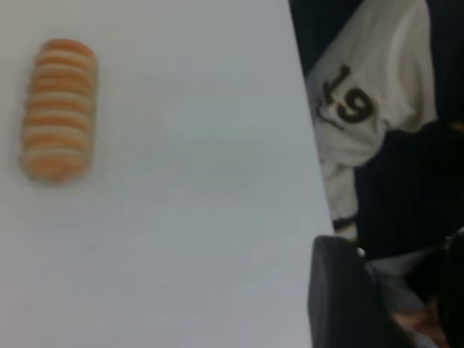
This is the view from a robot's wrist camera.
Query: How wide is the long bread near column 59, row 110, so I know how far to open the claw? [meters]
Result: 0.06 meters.
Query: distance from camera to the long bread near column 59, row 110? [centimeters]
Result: 47 centimeters.
